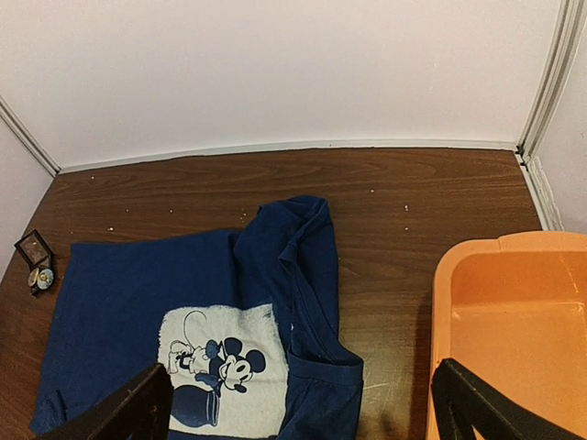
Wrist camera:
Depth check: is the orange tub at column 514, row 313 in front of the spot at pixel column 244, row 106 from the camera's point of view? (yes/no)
Yes

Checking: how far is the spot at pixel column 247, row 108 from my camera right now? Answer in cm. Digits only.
52.3

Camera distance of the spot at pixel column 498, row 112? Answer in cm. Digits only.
44.3

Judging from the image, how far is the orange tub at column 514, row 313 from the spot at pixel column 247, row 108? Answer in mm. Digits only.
520

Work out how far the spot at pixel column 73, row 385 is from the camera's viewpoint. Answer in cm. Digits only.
34.6

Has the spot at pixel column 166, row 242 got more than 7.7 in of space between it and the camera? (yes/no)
Yes

